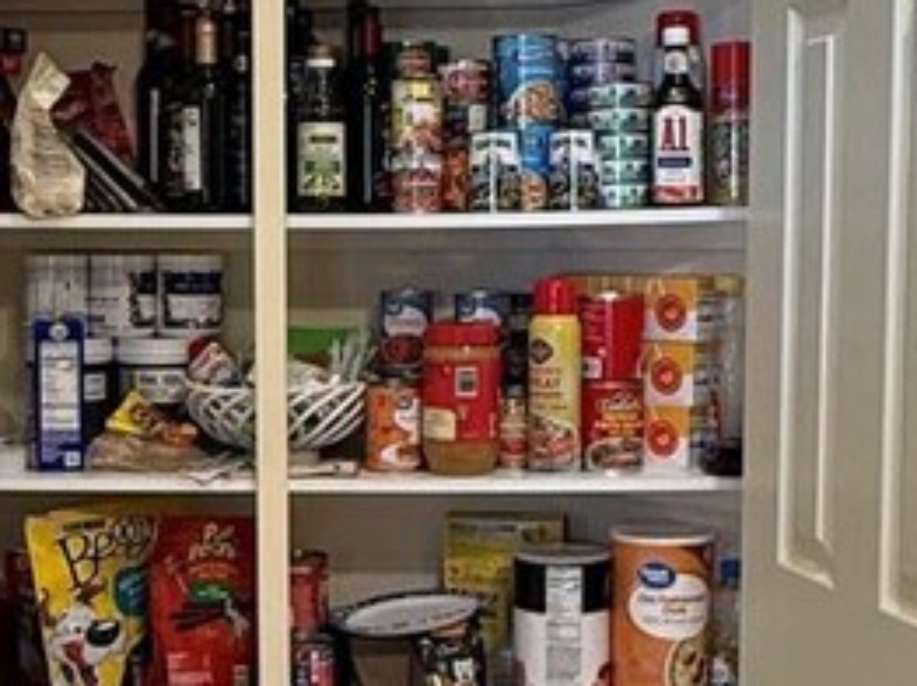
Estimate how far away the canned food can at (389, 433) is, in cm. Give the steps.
Opposite edges: (392, 379), (392, 474)
Physical size ≈ 12.2 cm
Size in pixels = 474 − 379 = 95 px
Focal length ≈ 1680 px
Depth = focal length × physical size ÷ size in pixels = 1680 × 12.2 ÷ 95 = 215.7 cm
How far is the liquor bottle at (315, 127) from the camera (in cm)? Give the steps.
Opposite edges: (319, 40), (319, 213)
Physical size ≈ 21.8 cm
Size in pixels = 213 − 40 = 173 px
Depth = focal length × physical size ÷ size in pixels = 1680 × 21.8 ÷ 173 = 211.7 cm
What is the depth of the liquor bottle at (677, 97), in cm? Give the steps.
Opposite edges: (677, 9), (677, 208)
Physical size ≈ 24.8 cm
Size in pixels = 208 − 9 = 199 px
Depth = focal length × physical size ÷ size in pixels = 1680 × 24.8 ÷ 199 = 209.4 cm
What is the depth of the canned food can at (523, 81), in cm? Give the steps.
Opposite edges: (518, 33), (518, 130)
Physical size ≈ 12.3 cm
Size in pixels = 130 − 33 = 97 px
Depth = focal length × physical size ÷ size in pixels = 1680 × 12.3 ÷ 97 = 213.0 cm
